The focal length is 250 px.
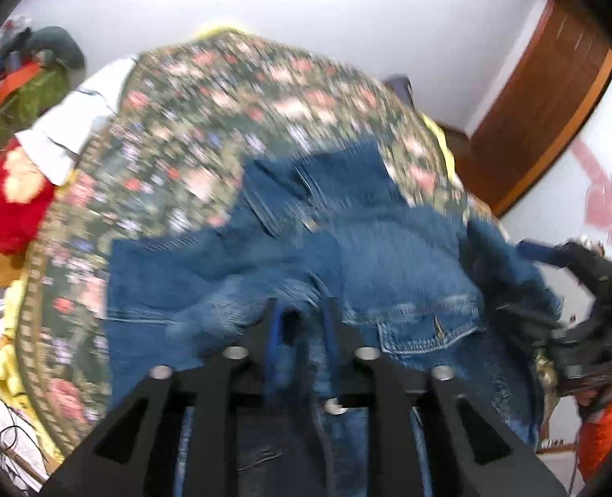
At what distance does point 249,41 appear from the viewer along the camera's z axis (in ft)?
1.62

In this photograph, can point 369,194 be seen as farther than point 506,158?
No

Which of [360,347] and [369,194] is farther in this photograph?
[369,194]

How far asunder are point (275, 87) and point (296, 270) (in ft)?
1.54

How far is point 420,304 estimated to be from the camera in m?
0.25

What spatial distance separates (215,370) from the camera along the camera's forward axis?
2.67 inches

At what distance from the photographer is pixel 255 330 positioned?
0.299 feet

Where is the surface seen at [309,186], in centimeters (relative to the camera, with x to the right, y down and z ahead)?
(0.4, -7.7, 30.3)

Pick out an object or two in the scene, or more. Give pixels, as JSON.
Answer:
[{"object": "wooden door", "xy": [545, 103]}]

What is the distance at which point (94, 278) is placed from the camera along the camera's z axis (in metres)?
0.21

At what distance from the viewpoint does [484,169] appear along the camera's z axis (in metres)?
1.65

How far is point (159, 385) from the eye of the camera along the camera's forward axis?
0.189 feet

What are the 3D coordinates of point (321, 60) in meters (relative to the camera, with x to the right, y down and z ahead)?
(0.048, -0.538, 0.563)

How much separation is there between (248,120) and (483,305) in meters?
0.42

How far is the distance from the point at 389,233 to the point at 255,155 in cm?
21.0

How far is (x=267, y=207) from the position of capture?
0.956ft

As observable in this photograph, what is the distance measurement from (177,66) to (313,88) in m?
0.35

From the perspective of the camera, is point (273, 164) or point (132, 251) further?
point (273, 164)
